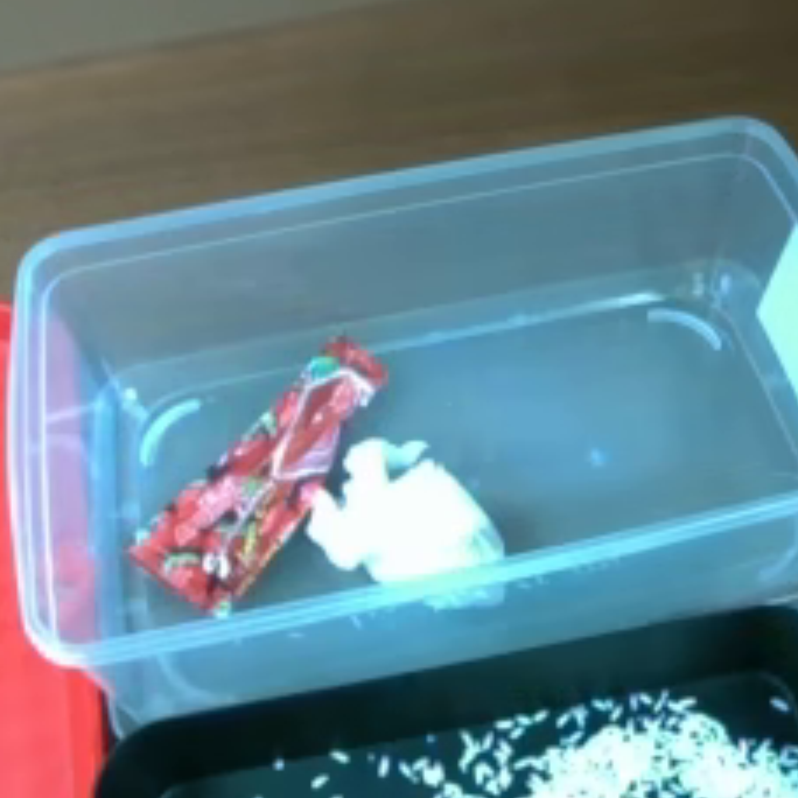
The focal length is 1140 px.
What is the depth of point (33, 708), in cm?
43.6
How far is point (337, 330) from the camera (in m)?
0.517
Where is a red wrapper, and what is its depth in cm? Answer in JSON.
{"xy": [232, 519], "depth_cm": 46.2}
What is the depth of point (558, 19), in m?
0.680
